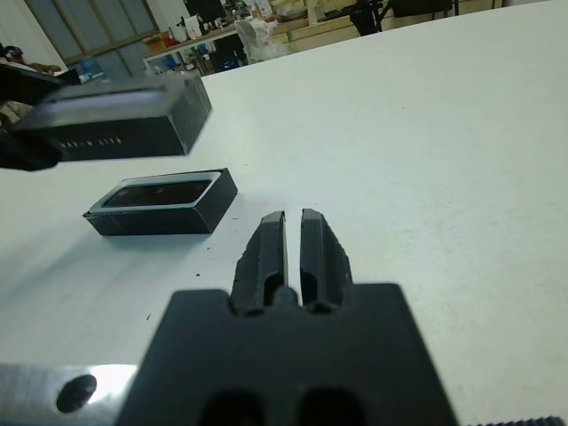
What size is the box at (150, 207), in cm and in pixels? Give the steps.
True span: about 11.2 cm
Endpoints: (84, 214), (232, 199)
Span in pixels = sqrt((232 - 84)^2 + (214 - 199)^2) = 149 px
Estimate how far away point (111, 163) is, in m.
0.351
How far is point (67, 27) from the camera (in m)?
3.219
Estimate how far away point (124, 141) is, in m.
0.149
